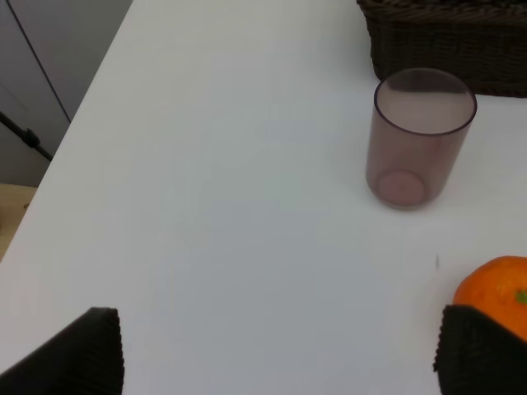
> After flipping this image so top swaps with bottom, is the dark basket near x=469, y=39 on the right or left?
Right.
> To slide the cup toward the centre of the photo, which side of it should you push on, left or right?
Right.
> If the items were numbered upward starting from the bottom of the picture, which of the cup or the orange near x=495, y=290 gets the smaller number?
The orange.
> With pixel rows counted downward from the top edge, which has the smaller row number, the cup or the orange near x=495, y=290?
The cup.
